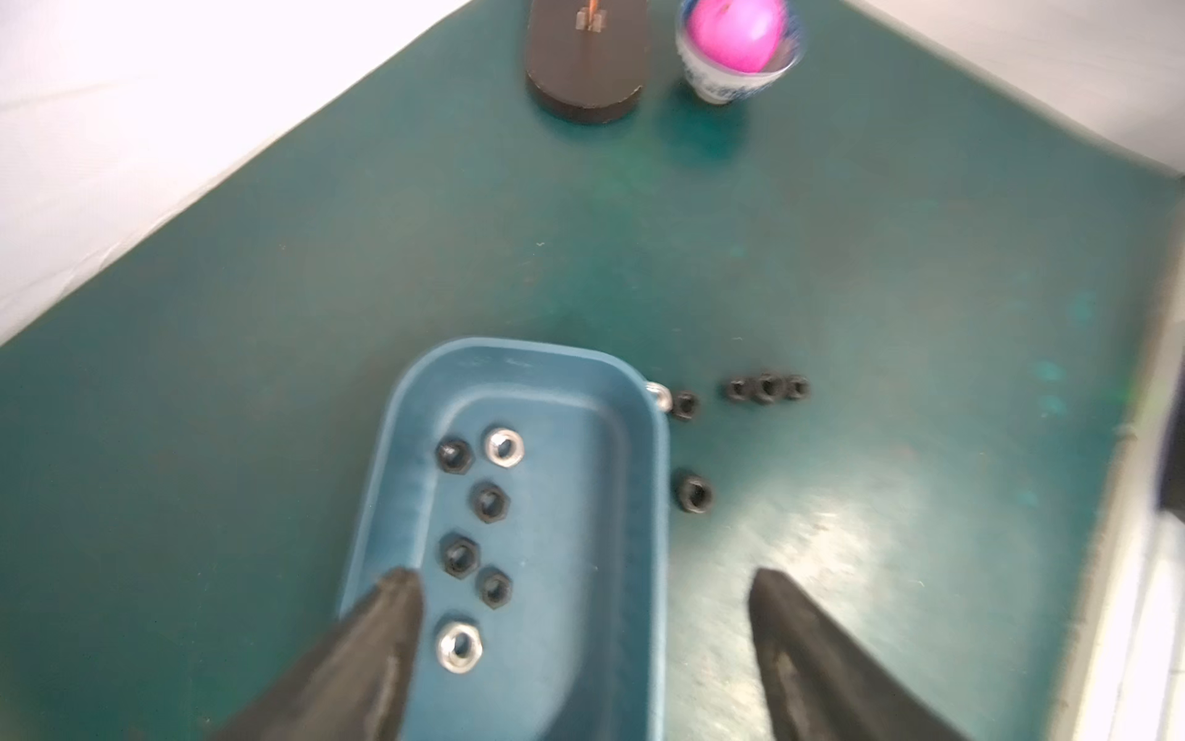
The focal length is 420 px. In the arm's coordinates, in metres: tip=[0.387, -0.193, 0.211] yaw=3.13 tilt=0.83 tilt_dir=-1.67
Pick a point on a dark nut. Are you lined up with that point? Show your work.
Dark nut: pixel (458, 549)
Where the gripper would land if lowered straight down: (560, 550)
Offset right in the picture ≈ -0.066 m
Offset up in the picture ≈ 0.001 m
Picture right, in the arm's axes = (cos(yaw), sin(yaw)) = (cos(3.13), sin(3.13)) = (-1.000, 0.012)
Picture up, in the arm's axes = (-sin(yaw), cos(yaw)) = (-0.012, -1.000)
Move = offset right × picture right + offset up × picture up = -0.066 × (-1.000, 0.012) + 0.001 × (-0.012, -1.000) = (0.066, -0.002) m
Target = tip + move = (0.387, -0.193) + (0.066, -0.002) = (0.453, -0.195) m
Distance to move = √(0.066² + (-0.002)²) = 0.066 m
Lined up (within 0.02 m)? 0.066 ≥ 0.02, so no
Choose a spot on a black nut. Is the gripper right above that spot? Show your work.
Black nut: pixel (454, 456)
Where the gripper would land if lowered straight down: (560, 550)
Offset right in the picture ≈ -0.075 m
Offset up in the picture ≈ 0.057 m
Picture right, in the arm's axes = (cos(yaw), sin(yaw)) = (cos(3.13), sin(3.13)) = (-1.000, 0.012)
Picture up, in the arm's axes = (-sin(yaw), cos(yaw)) = (-0.012, -1.000)
Move = offset right × picture right + offset up × picture up = -0.075 × (-1.000, 0.012) + 0.057 × (-0.012, -1.000) = (0.074, -0.058) m
Target = tip + move = (0.387, -0.193) + (0.074, -0.058) = (0.461, -0.251) m
Distance to move = √(0.074² + (-0.058)²) = 0.094 m
Lined up (within 0.02 m)? 0.094 ≥ 0.02, so no
